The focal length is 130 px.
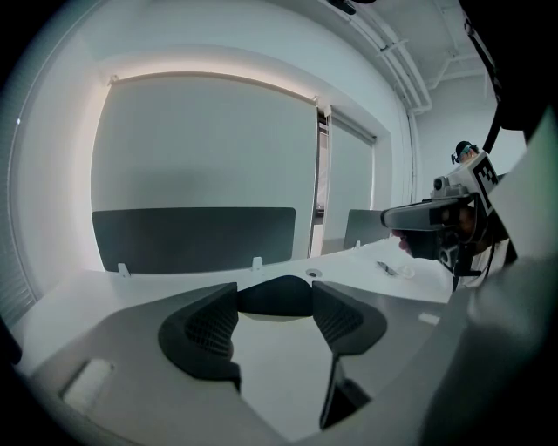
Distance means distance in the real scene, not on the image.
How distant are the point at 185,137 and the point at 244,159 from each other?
30.1 centimetres

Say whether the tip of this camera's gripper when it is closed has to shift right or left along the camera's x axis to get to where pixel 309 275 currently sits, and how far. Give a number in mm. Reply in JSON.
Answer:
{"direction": "right", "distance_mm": 118}

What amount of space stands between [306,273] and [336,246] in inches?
27.27

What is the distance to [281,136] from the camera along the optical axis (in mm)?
648

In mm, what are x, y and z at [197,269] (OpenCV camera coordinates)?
(-298, 177, 429)

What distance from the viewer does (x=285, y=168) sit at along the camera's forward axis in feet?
2.29

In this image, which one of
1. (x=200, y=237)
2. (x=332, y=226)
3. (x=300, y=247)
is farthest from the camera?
(x=332, y=226)

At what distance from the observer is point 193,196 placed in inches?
21.10

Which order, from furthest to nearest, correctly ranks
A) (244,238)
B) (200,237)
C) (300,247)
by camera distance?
(300,247), (244,238), (200,237)

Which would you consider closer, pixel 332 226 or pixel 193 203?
pixel 193 203

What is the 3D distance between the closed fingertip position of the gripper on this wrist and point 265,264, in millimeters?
447

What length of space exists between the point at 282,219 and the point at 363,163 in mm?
1106

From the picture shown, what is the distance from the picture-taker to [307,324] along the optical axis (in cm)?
28.0

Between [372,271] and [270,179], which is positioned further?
[270,179]

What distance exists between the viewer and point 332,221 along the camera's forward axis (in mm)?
1003

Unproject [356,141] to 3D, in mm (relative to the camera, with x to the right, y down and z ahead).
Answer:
(713, -735, 982)

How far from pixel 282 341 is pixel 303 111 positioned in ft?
3.50

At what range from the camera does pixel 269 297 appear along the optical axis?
0.09 meters

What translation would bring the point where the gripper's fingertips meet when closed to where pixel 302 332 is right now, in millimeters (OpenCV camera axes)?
(52, 211, 147)

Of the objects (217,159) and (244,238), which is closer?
(244,238)

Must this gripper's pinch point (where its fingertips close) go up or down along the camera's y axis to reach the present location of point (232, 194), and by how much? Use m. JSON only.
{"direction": "up", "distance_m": 0.186}

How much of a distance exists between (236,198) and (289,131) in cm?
48.3

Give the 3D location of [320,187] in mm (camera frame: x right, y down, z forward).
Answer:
(337, -273, 994)

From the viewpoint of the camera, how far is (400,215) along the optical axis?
127 mm

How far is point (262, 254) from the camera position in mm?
520

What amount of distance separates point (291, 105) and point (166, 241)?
0.93m

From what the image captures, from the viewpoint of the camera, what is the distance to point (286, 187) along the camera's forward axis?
0.72 m
